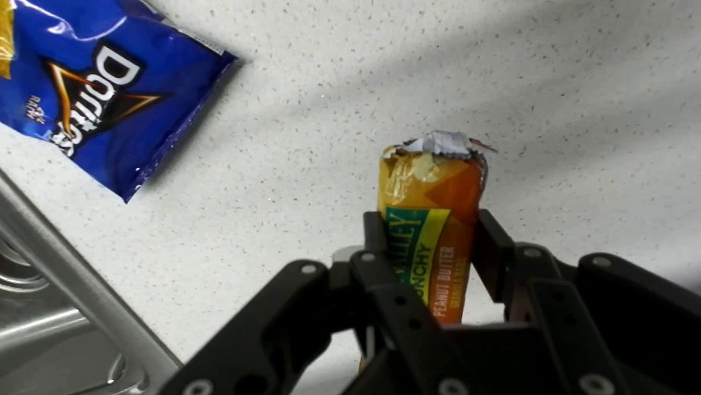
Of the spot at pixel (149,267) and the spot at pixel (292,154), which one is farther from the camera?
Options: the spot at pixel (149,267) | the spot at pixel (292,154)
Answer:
the spot at pixel (149,267)
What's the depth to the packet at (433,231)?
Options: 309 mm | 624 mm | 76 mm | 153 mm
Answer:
153 mm
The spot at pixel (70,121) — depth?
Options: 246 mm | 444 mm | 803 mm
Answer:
246 mm
